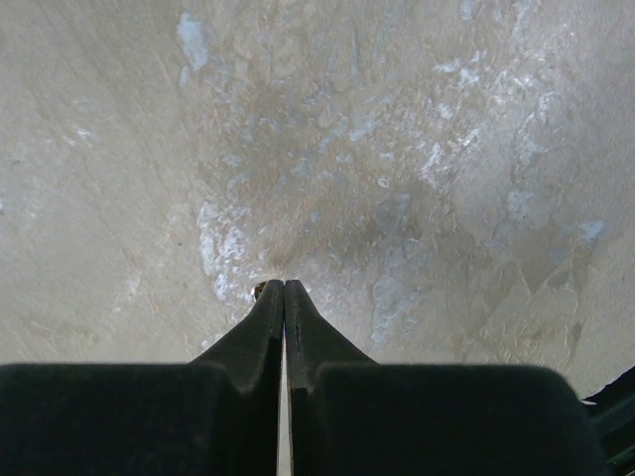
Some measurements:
The surface at (418, 132) sits 5.7 inches from the camera.
Comparing the surface at (40, 269) with the surface at (553, 88), the object at greater depth is the surface at (40, 269).
By my estimate, the surface at (37, 64) is 5.4 inches from the camera.
The depth at the surface at (223, 79) is 5.4 inches.
The depth of the surface at (347, 308) is 6.7 inches.
The estimated depth of the surface at (628, 444) from the camera is 7.2 inches.
